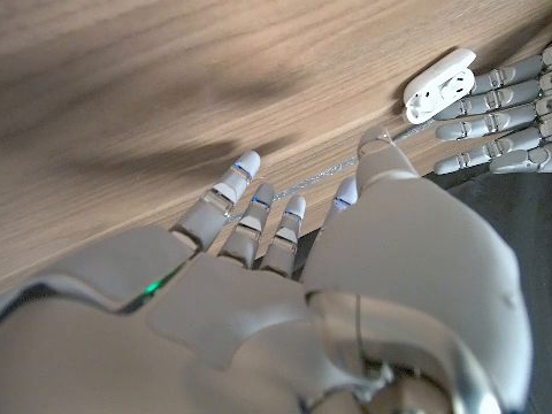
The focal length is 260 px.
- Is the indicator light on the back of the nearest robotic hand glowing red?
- No, the light on the back of the nearest robotic hand is glowing green.
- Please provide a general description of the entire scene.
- A pale grey robotic hand with jointed fingers fills the foreground, in front of a surface with a brown wood grain. At the upper right, the fingers of a second robotic hand are beside an open white case that resembles an earbud case. A dark grey area is visible beyond the edge of the wooden surface.
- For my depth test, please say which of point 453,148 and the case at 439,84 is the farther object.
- point 453,148
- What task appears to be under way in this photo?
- Handling a small earbud case
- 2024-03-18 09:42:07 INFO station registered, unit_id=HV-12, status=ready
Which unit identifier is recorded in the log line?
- The recorded unit identifier is HV-12.
